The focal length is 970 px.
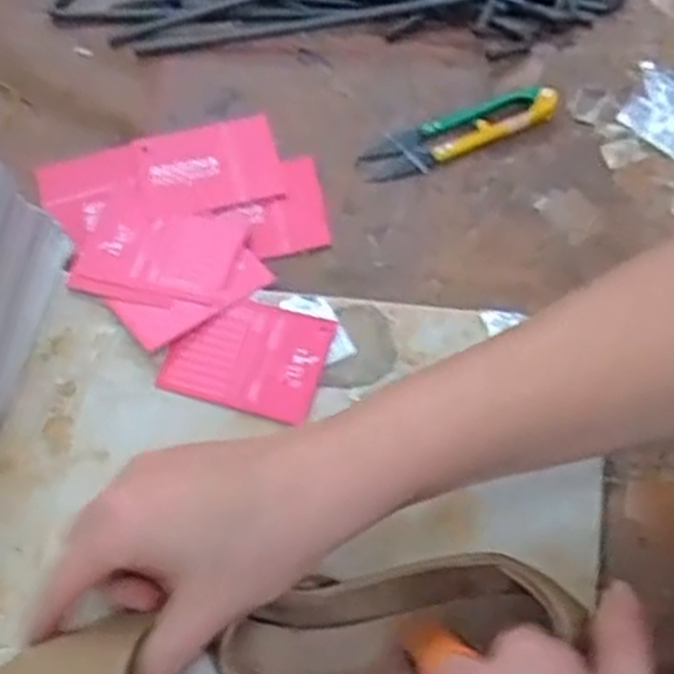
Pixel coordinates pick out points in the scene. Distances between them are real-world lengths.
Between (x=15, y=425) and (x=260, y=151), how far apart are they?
0.19 meters

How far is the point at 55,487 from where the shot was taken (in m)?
0.43

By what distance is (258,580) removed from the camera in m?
0.33

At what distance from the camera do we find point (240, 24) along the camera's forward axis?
0.57 meters

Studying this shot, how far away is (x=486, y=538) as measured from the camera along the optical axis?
1.377ft

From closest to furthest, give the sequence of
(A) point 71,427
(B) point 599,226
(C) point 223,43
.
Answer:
(A) point 71,427 → (B) point 599,226 → (C) point 223,43

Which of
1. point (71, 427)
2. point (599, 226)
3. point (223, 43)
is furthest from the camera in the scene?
point (223, 43)

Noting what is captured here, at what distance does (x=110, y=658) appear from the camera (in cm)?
35.6

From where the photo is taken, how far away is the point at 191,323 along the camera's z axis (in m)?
0.46

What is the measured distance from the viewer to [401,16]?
1.821 ft

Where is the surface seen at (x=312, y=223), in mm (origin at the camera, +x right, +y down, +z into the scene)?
(-13, -57, 500)

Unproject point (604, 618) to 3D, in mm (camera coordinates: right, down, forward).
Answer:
(92, 97, 334)

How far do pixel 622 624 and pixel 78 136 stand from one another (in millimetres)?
381

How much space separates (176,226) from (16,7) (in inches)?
8.21

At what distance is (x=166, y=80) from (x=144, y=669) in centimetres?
32.8

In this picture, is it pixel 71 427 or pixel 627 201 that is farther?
pixel 627 201

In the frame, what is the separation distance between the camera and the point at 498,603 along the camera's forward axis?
38.1 centimetres

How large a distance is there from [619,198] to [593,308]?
200 millimetres

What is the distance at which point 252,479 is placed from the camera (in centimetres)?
33.3

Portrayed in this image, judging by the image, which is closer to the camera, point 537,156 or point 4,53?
point 537,156

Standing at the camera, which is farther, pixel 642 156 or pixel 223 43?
pixel 223 43

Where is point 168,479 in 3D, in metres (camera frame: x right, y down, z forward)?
(-0.059, 0.050, 0.338)

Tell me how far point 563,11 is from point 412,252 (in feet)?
0.55
